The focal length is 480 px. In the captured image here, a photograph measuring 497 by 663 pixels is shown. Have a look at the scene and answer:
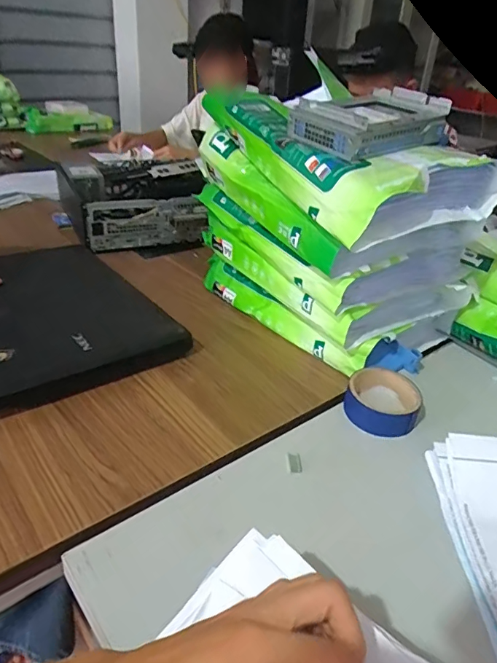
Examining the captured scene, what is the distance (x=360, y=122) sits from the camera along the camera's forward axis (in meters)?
0.524

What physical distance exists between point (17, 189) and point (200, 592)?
120.5cm

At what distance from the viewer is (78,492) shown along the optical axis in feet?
1.450

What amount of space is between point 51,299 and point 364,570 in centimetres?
51.1

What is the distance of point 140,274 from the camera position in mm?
1023

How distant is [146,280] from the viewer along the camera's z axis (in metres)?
1.036

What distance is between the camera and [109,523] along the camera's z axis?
41.6 cm

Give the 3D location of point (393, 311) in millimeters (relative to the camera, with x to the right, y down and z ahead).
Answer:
(204, -28, 673)

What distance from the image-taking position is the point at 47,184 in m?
1.324

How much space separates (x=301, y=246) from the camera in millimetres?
590

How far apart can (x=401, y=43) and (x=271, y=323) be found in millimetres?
998

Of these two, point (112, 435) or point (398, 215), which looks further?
point (398, 215)

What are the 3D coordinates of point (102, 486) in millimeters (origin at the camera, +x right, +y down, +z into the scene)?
(-137, 146, 451)

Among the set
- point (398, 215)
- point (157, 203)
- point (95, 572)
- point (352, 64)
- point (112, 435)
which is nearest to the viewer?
point (95, 572)

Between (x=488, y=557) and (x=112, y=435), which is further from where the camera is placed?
(x=112, y=435)

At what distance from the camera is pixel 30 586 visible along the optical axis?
1.311ft

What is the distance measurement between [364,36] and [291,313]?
97.7 centimetres

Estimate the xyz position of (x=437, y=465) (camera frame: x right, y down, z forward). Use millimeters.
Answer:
(190, 135, 482)

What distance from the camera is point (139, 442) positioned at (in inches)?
19.88

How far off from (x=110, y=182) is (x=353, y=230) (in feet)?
2.967

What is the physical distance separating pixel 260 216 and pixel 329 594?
50.5 centimetres

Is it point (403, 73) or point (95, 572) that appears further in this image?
point (403, 73)

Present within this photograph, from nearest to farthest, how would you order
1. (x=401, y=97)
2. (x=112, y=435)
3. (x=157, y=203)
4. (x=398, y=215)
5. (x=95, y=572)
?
(x=95, y=572)
(x=112, y=435)
(x=398, y=215)
(x=401, y=97)
(x=157, y=203)
